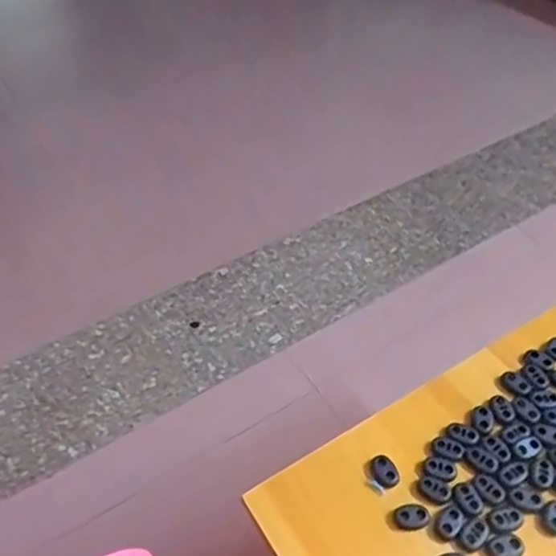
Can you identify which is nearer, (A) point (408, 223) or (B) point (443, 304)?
(B) point (443, 304)

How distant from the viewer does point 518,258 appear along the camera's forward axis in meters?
1.21

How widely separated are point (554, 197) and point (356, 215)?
467mm

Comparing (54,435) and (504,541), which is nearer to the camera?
(504,541)

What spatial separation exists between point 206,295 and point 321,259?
25.3cm

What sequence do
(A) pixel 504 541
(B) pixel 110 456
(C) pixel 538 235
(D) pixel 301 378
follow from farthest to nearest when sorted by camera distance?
1. (C) pixel 538 235
2. (D) pixel 301 378
3. (B) pixel 110 456
4. (A) pixel 504 541

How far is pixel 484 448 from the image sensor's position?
39.5cm

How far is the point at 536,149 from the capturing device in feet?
4.86

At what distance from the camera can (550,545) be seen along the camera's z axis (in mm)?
354

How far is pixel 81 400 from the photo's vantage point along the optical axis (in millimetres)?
991

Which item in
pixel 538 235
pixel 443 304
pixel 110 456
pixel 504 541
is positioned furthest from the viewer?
pixel 538 235

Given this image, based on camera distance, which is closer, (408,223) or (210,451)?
(210,451)

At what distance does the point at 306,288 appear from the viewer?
3.865 feet

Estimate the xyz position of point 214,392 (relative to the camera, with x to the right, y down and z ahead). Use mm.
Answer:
(-110, 196, 1014)

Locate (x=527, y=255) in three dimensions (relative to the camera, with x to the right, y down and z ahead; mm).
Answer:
(513, -47, 1216)

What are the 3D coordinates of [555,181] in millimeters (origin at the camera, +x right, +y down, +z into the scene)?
(653, -226, 1390)

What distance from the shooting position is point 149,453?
3.072 feet

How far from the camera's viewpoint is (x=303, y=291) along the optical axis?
1174 mm

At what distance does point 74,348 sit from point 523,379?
2.715 feet

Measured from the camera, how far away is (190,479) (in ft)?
3.02

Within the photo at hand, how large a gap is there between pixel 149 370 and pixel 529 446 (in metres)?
0.75

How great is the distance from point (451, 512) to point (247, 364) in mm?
709

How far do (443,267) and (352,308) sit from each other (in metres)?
0.23
